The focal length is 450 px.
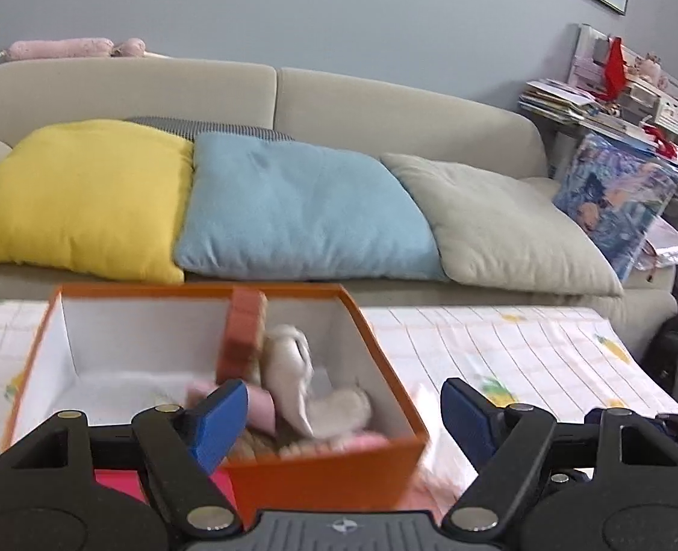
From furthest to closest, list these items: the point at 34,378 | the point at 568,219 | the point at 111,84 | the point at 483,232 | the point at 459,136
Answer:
1. the point at 459,136
2. the point at 111,84
3. the point at 568,219
4. the point at 483,232
5. the point at 34,378

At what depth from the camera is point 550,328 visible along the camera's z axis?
678 millimetres

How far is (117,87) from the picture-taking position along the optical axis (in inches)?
42.29

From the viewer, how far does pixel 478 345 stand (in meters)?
0.613

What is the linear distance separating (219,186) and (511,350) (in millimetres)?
507

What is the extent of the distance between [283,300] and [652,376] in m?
0.960

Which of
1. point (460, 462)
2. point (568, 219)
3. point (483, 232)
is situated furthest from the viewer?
point (568, 219)

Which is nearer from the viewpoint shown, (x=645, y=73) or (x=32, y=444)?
(x=32, y=444)

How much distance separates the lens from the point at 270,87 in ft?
3.918

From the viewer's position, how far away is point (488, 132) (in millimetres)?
1405

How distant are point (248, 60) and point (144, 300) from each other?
1.124 m

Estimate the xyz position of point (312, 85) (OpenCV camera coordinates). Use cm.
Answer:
(-7.8, -55.6, 123.5)

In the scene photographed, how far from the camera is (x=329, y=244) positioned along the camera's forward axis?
2.143 feet

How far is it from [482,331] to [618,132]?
951mm

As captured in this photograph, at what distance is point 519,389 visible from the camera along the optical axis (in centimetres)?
54.4

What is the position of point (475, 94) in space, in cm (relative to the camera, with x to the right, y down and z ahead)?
(50.6, -67.2, 151.9)

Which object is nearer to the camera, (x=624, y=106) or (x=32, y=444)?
(x=32, y=444)

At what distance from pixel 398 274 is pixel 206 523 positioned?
66.6 centimetres

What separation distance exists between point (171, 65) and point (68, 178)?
69.3 centimetres

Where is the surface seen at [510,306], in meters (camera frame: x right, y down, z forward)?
(0.318, 0.058, 0.791)

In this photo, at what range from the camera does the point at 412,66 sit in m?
1.415

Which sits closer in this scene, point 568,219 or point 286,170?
point 286,170

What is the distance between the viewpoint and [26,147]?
2.171ft
